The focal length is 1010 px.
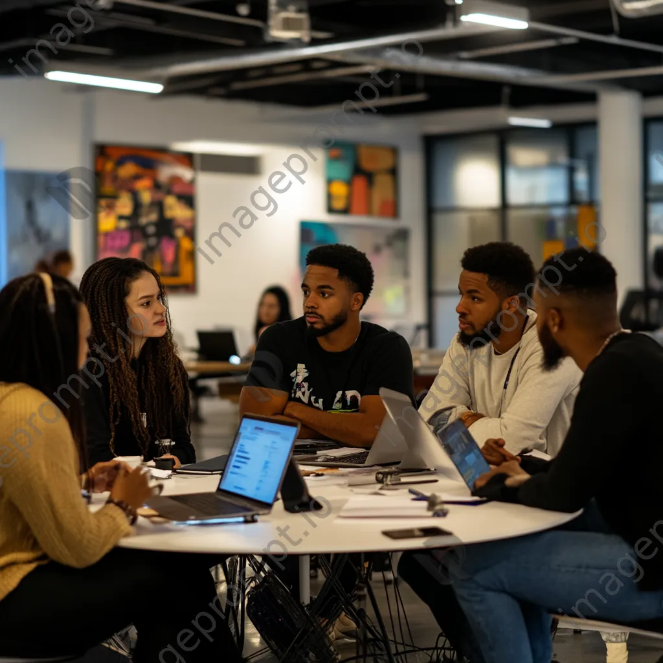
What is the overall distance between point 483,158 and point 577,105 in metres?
1.46

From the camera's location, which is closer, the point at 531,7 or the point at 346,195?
the point at 531,7

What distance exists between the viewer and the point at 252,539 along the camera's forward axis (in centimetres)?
216

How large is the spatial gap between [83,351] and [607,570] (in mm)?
1270

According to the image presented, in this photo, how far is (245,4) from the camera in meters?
8.65

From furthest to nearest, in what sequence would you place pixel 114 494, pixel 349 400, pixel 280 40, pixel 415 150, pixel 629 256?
pixel 415 150 > pixel 629 256 > pixel 280 40 > pixel 349 400 > pixel 114 494

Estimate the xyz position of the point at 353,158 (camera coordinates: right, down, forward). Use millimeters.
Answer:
(288, -2227, 13000)

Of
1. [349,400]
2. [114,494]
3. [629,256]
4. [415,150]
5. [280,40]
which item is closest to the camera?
[114,494]

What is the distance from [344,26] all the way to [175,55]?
161 cm

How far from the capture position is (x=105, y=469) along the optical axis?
8.85 feet

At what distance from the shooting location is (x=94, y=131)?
10.8m

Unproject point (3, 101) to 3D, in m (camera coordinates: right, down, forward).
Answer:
(-3.27, -2.30, 10.05)

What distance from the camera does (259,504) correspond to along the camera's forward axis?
242 centimetres

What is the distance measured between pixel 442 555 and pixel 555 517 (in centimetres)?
31

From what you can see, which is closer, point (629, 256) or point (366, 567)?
point (366, 567)

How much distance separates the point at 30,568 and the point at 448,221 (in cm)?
1189

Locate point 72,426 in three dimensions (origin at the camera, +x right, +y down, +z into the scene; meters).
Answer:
(-0.58, 0.21, 2.25)

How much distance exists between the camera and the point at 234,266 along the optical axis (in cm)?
1187

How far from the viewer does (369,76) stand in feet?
37.2

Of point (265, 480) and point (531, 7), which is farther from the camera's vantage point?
point (531, 7)

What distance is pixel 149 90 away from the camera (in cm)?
892

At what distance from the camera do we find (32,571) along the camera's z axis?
217 cm

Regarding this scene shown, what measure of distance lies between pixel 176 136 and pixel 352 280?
27.0 ft
